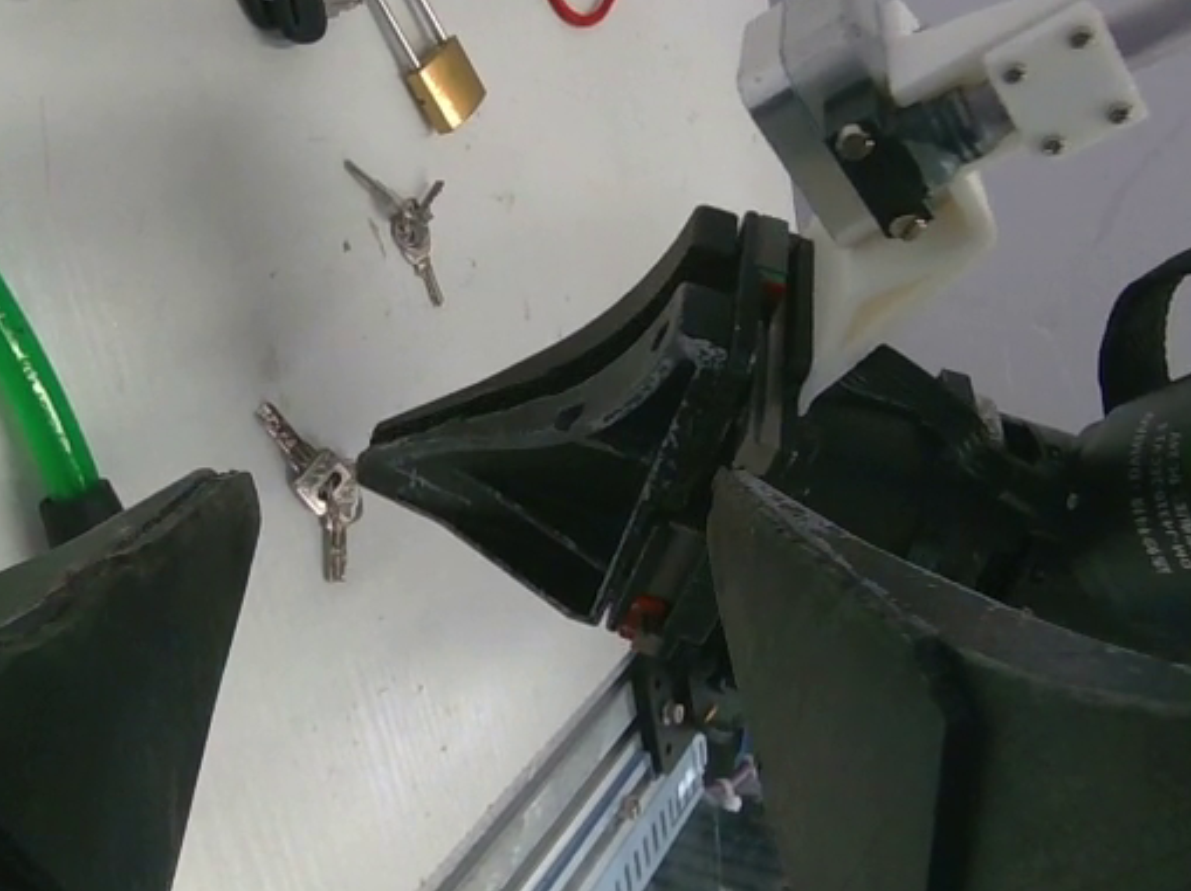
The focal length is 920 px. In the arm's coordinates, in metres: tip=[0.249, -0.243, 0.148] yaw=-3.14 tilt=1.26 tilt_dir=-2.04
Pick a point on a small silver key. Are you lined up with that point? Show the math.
Small silver key: at (324, 482)
Going straight down, the gripper lands at: (74, 488)
Offset right in the picture ≈ 0.093 m
Offset up in the picture ≈ 0.004 m
Picture right, in the arm's axes = (cos(yaw), sin(yaw)) = (cos(-3.14), sin(-3.14)) = (-1.000, -0.002)
Picture up, in the arm's axes = (-sin(yaw), cos(yaw)) = (0.002, -1.000)
Move = offset right × picture right + offset up × picture up = 0.093 × (-1.000, -0.002) + 0.004 × (0.002, -1.000) = (-0.093, -0.004) m
New position = tip + move = (0.249, -0.243) + (-0.093, -0.004) = (0.156, -0.247) m
Length of the move = √((-0.093)² + (-0.004)²) = 0.093 m
Lined up (within 0.02 m)? 0.093 ≥ 0.02, so no
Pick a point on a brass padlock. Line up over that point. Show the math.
Brass padlock: at (443, 85)
Going straight down, the gripper lands at: (74, 488)
Offset right in the picture ≈ 0.133 m
Offset up in the picture ≈ 0.151 m
Picture right, in the arm's axes = (cos(yaw), sin(yaw)) = (cos(-3.14), sin(-3.14)) = (-1.000, -0.002)
Picture up, in the arm's axes = (-sin(yaw), cos(yaw)) = (0.002, -1.000)
Move = offset right × picture right + offset up × picture up = 0.133 × (-1.000, -0.002) + 0.151 × (0.002, -1.000) = (-0.133, -0.151) m
New position = tip + move = (0.249, -0.243) + (-0.133, -0.151) = (0.116, -0.394) m
Length of the move = √((-0.133)² + (-0.151)²) = 0.201 m
Lined up before moving (within 0.02 m)? 0.201 ≥ 0.02, so no
